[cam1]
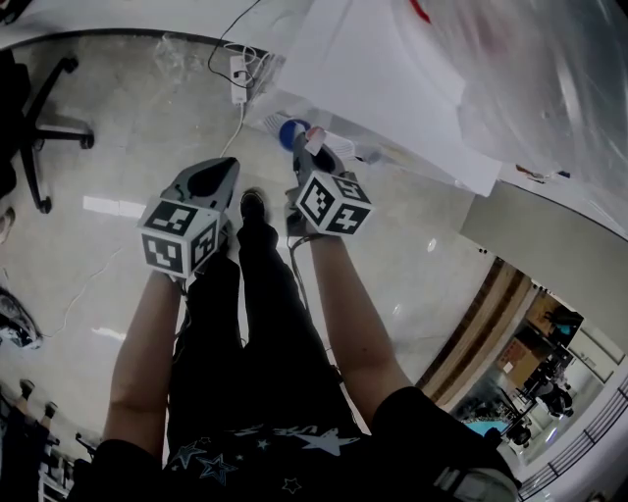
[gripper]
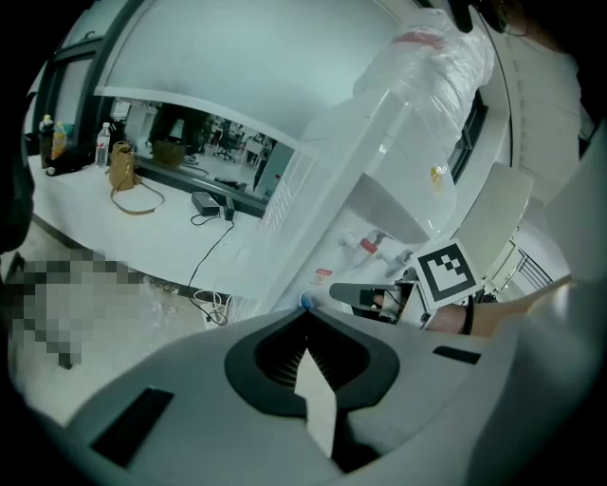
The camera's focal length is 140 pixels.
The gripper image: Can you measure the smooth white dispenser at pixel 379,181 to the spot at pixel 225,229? 53.7 cm.
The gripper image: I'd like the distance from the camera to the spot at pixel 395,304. 14.7 cm.
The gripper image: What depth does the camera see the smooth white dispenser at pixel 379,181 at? 14.5 cm.
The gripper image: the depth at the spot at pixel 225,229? 51.2 cm.
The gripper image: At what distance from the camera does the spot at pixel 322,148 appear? 18.1 cm.
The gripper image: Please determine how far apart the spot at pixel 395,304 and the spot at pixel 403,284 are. 2.7 cm.
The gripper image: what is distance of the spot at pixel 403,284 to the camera 14.3 cm.
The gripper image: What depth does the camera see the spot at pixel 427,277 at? 10.9 cm.
